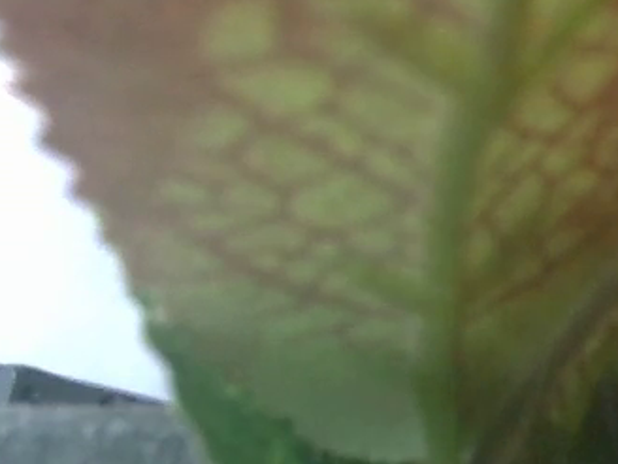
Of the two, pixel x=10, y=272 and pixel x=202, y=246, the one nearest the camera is pixel x=202, y=246.
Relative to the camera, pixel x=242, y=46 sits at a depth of 0.049 m.
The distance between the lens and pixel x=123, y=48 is 0.050 m.
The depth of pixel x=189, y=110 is 0.052 m.
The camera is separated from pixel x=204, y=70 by 0.051 m.
